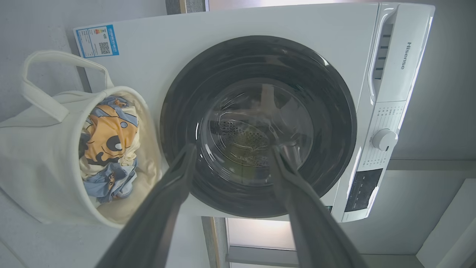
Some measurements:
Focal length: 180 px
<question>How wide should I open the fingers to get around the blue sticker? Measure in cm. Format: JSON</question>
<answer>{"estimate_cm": 6.8}</answer>
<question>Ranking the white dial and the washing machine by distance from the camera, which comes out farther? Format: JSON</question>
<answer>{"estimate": "white dial"}</answer>
